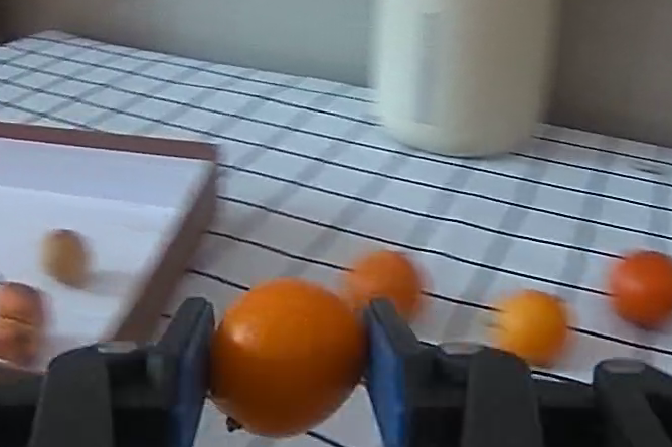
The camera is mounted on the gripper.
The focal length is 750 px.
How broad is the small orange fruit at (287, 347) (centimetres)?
2.9

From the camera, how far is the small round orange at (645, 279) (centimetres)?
34.4

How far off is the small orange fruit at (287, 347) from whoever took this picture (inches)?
4.9

